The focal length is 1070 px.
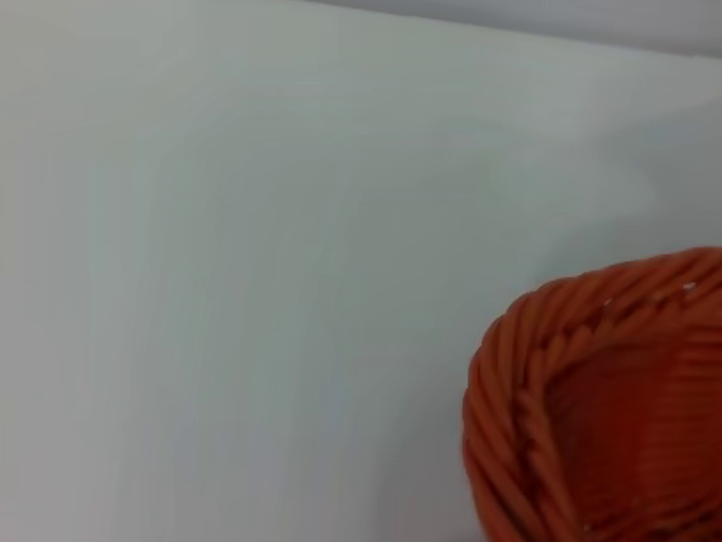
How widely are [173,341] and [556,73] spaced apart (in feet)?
0.54

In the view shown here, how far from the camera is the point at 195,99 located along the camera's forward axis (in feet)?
1.05

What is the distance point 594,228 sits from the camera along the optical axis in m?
0.32

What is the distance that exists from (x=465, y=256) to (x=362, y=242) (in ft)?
0.10

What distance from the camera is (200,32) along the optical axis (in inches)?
13.21

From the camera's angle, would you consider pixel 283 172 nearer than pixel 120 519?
No

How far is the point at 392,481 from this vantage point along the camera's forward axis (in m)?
0.26

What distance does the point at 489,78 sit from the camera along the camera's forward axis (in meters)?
0.35

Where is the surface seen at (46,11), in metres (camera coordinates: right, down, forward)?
(-0.096, -0.079, 0.328)

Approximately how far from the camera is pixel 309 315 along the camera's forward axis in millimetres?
284

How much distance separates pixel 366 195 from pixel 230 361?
0.227 ft

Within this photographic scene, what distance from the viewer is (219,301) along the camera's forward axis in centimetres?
28.1

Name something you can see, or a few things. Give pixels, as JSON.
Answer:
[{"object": "orange basket", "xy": [708, 459]}]

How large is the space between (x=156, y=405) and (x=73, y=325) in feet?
0.10

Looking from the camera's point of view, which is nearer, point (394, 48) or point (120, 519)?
point (120, 519)

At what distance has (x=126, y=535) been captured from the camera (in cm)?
24.2

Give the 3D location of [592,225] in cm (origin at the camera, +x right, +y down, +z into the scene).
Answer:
(6.9, -1.4, 32.2)
